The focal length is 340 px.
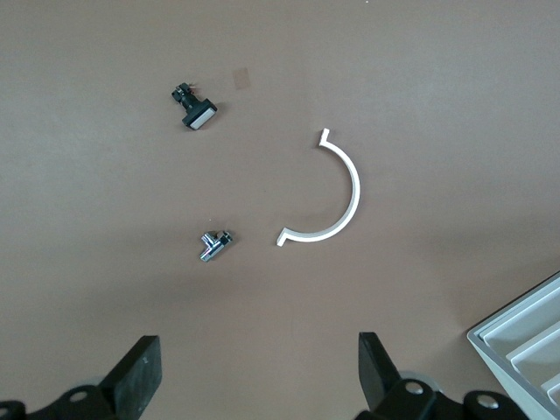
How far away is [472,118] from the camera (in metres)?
0.520

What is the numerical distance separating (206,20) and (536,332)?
0.698m

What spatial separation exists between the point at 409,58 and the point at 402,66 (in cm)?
1.6

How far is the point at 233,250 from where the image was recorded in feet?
1.822

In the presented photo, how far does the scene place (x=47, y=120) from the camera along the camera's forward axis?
520 mm

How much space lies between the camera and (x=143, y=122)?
1.709 ft

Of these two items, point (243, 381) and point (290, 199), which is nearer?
point (290, 199)

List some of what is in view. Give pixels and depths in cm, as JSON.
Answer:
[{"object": "white curved strip", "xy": [356, 190], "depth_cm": 52.3}]

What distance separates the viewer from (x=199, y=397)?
1.974 feet

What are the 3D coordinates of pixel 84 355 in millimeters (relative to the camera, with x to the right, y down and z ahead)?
(-346, 247, 586)

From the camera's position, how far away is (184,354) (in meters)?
0.587

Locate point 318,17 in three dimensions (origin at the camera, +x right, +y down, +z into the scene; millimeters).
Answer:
(52, -289, 496)

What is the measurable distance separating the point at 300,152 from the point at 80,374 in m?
0.543

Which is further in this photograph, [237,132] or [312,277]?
[312,277]

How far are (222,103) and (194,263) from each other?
0.260 m

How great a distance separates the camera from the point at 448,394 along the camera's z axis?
60.1 centimetres

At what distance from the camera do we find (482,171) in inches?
21.03
